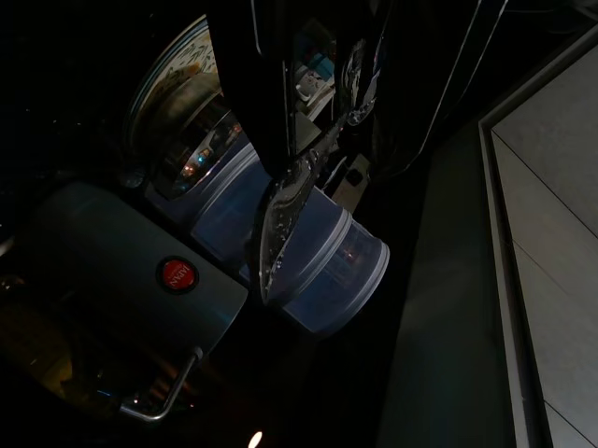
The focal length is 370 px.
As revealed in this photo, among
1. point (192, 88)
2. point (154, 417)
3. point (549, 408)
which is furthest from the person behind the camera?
point (549, 408)

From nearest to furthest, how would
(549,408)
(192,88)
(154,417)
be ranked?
(154,417) → (192,88) → (549,408)

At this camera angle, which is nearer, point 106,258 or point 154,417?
point 154,417

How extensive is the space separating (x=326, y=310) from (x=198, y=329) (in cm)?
24.7

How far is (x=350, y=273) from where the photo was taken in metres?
0.609

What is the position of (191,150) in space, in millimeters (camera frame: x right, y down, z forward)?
(-109, -83, 385)

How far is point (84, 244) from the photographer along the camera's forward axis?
39.3 cm

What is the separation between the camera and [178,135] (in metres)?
0.381

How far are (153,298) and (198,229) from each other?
213 mm

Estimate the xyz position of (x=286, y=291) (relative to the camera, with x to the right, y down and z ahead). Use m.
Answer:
(-0.015, 0.099, 0.598)

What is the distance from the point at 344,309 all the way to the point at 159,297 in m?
0.298

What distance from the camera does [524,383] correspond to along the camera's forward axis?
53.3 centimetres

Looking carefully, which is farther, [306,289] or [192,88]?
[306,289]

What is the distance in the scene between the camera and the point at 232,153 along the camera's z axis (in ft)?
1.880

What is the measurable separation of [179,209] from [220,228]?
0.070m

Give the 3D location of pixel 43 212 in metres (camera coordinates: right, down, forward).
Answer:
(-0.264, -0.019, 0.386)

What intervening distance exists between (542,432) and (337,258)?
1.200 ft

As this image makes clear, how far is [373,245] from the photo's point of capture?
0.642m

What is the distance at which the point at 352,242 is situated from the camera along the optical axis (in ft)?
2.078

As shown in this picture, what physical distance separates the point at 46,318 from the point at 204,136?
12.20 inches

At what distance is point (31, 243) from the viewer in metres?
0.390

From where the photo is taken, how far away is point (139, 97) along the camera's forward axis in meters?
0.357

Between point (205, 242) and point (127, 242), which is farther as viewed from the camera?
point (205, 242)
